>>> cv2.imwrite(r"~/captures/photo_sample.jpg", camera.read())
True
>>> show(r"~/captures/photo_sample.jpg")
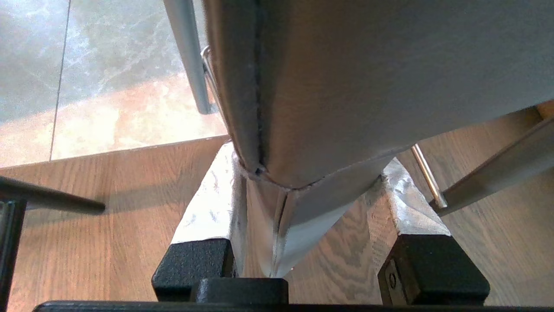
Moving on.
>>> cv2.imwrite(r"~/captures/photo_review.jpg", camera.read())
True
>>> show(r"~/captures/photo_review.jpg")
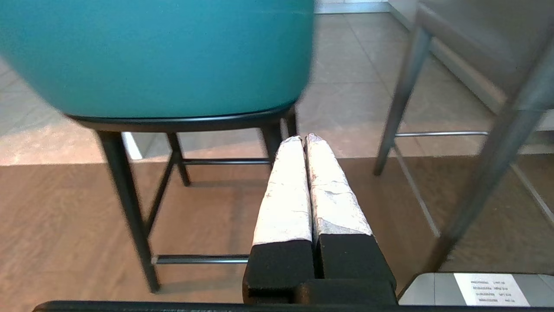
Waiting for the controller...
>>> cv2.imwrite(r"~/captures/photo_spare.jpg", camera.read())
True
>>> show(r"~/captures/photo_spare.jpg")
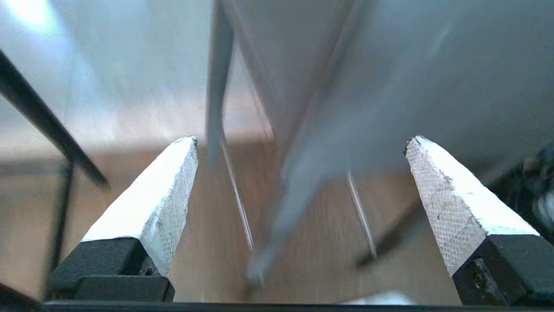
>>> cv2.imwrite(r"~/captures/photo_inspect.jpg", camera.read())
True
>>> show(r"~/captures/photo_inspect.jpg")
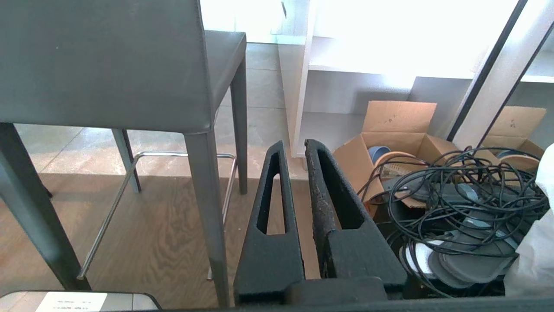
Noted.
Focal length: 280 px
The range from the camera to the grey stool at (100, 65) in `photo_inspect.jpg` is 34.0 cm.
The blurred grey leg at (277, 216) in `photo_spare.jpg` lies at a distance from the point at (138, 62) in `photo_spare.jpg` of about 99.6 cm.
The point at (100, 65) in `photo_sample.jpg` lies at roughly 70.3 cm from the camera.
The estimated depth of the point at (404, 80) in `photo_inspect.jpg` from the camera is 121.7 cm.
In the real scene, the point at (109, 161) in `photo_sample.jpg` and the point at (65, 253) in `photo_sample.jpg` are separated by 19.6 cm, point to point.
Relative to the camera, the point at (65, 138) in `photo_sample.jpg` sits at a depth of 61.8 cm.
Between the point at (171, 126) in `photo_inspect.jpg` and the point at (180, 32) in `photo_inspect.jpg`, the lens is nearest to the point at (180, 32) in `photo_inspect.jpg`.
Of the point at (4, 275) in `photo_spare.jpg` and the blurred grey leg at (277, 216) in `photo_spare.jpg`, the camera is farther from the point at (4, 275) in `photo_spare.jpg`.
